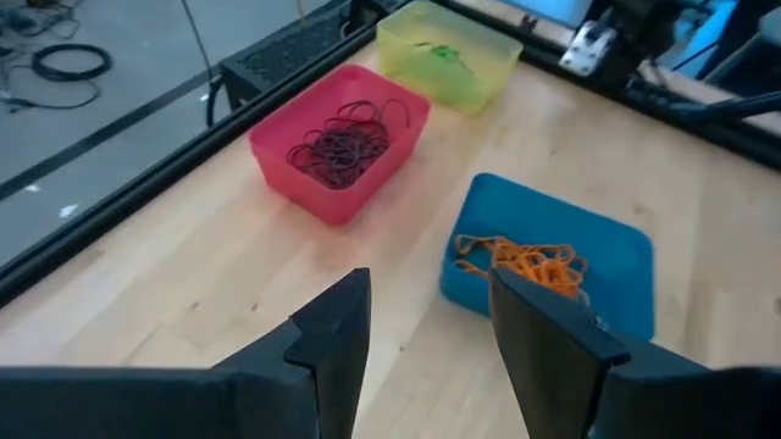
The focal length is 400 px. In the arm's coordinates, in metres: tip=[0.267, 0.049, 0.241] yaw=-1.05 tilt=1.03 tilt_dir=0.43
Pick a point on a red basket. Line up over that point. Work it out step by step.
Red basket: pixel (293, 183)
Going straight down, the gripper lands: below the picture
Offset right in the picture ≈ -0.083 m
Offset up in the picture ≈ 0.224 m
Picture right, in the arm's axes = (cos(yaw), sin(yaw)) = (cos(-1.05), sin(-1.05)) = (0.498, -0.867)
Picture up, in the arm's axes = (-sin(yaw), cos(yaw)) = (0.867, 0.498)
Move = offset right × picture right + offset up × picture up = -0.083 × (0.498, -0.867) + 0.224 × (0.867, 0.498) = (0.153, 0.184) m
Target = tip + move = (0.267, 0.049) + (0.153, 0.184) = (0.420, 0.233) m
Distance to move = √(0.153² + 0.184²) = 0.239 m
Already lined up (within 0.02 m)? 0.239 ≥ 0.02, so no
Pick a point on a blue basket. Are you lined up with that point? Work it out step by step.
Blue basket: pixel (610, 255)
Going straight down, the gripper lands: below the picture
Offset right in the picture ≈ 0.252 m
Offset up in the picture ≈ 0.180 m
Picture right, in the arm's axes = (cos(yaw), sin(yaw)) = (cos(-1.05), sin(-1.05)) = (0.498, -0.867)
Picture up, in the arm's axes = (-sin(yaw), cos(yaw)) = (0.867, 0.498)
Move = offset right × picture right + offset up × picture up = 0.252 × (0.498, -0.867) + 0.180 × (0.867, 0.498) = (0.282, -0.129) m
Target = tip + move = (0.267, 0.049) + (0.282, -0.129) = (0.549, -0.080) m
Distance to move = √(0.282² + (-0.129)²) = 0.310 m
Lined up (within 0.02 m)? 0.310 ≥ 0.02, so no
